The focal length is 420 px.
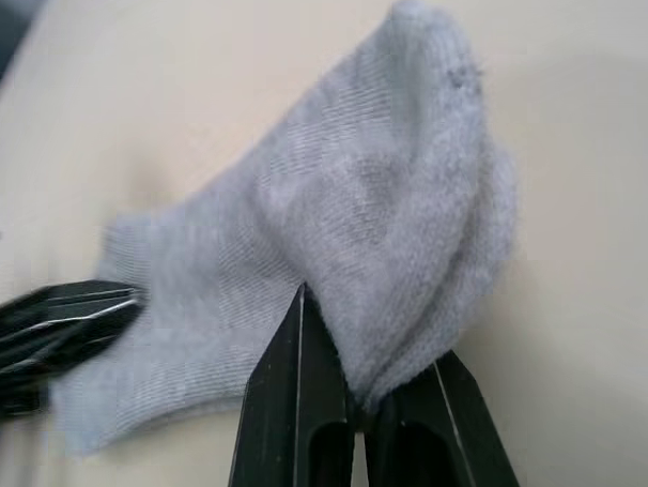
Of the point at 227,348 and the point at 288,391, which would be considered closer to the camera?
the point at 288,391

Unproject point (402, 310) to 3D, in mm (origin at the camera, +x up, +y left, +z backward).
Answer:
(-9, -11, -60)

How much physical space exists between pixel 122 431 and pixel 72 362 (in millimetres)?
39

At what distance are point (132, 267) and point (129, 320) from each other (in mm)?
19

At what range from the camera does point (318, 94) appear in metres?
0.10

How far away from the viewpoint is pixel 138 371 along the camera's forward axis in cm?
12.7

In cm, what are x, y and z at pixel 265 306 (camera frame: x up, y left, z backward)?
(-1.6, 1.5, -10.7)

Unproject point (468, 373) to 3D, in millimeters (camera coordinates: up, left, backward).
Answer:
(-20, -22, -64)

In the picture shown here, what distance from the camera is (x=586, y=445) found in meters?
0.08

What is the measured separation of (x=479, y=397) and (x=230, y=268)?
7.4 centimetres

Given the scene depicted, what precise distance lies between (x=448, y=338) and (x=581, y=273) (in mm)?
41

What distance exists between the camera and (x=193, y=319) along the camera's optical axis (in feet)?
0.42

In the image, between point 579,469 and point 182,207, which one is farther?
point 182,207

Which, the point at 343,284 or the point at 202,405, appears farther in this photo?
the point at 202,405

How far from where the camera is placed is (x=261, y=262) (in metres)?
0.11

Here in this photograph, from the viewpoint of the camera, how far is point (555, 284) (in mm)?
86

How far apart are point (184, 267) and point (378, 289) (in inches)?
3.35

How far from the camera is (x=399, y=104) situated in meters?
0.07

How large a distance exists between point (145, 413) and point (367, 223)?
0.09m

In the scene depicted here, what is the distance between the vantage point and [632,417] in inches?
2.90

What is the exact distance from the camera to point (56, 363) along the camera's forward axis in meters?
0.15
